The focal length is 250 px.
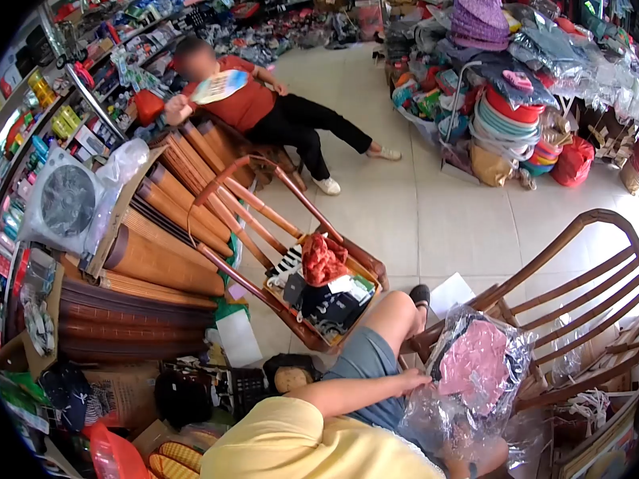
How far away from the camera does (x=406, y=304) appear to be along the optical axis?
62.7cm

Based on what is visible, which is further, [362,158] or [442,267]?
[362,158]

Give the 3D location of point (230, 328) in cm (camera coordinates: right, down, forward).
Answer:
(-46.4, 46.0, 114.9)

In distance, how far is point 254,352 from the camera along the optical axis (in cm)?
107.5

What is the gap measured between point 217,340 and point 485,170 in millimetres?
1714

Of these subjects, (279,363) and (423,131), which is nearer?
(279,363)

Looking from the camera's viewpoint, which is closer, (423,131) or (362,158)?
(423,131)

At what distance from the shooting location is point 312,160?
1205mm

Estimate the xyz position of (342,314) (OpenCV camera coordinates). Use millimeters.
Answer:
(68, 230, 722)

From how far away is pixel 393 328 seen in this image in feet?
1.886

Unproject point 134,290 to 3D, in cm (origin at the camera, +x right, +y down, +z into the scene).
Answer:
(-77.7, 21.9, 79.3)

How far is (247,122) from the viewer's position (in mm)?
1183

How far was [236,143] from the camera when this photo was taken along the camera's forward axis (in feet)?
4.130

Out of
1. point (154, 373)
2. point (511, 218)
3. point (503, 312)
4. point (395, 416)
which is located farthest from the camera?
point (511, 218)

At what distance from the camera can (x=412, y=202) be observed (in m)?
1.263

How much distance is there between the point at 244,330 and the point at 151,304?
47.7 cm

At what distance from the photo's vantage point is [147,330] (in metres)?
0.829

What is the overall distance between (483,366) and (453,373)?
90 millimetres

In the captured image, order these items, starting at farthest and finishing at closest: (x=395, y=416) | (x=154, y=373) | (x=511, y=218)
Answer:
(x=511, y=218) > (x=154, y=373) > (x=395, y=416)

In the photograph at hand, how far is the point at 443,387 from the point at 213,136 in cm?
151.2

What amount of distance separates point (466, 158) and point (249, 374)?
5.223 feet

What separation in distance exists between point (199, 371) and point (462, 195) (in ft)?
5.093

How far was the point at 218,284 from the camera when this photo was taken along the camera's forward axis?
1247 mm
